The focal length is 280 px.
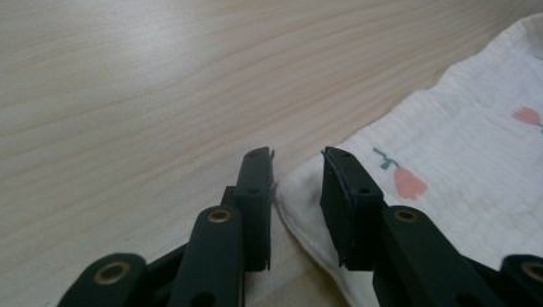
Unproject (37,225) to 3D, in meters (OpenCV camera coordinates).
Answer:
(-0.075, 0.023, 0.089)

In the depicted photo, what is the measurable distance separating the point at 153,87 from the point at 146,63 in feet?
0.054

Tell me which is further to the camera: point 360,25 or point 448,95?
point 360,25

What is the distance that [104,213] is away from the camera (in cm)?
9.5

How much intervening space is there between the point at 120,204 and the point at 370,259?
0.275 ft

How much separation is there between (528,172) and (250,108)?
0.135 metres

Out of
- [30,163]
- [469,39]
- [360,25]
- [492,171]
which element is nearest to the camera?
[30,163]

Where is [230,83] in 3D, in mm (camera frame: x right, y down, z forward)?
(-20, -35, 140)

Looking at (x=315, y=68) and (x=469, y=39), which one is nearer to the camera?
(x=315, y=68)

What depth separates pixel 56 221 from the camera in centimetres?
9.1

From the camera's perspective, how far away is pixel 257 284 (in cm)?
9.5

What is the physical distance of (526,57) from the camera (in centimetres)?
20.4

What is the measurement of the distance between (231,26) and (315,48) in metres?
0.051

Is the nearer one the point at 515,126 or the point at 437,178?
the point at 437,178

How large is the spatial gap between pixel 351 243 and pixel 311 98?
9.0cm

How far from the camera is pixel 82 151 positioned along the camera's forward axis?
4.13 inches

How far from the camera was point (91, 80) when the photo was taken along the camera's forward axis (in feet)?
0.402

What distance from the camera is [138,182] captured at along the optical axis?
0.340ft

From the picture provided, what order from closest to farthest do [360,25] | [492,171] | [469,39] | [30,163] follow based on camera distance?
[30,163] < [492,171] < [360,25] < [469,39]

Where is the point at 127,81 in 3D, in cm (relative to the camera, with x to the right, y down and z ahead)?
(-6.5, -3.3, 12.7)

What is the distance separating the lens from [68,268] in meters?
0.085

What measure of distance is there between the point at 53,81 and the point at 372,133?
14.0cm

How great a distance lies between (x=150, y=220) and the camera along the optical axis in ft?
0.320
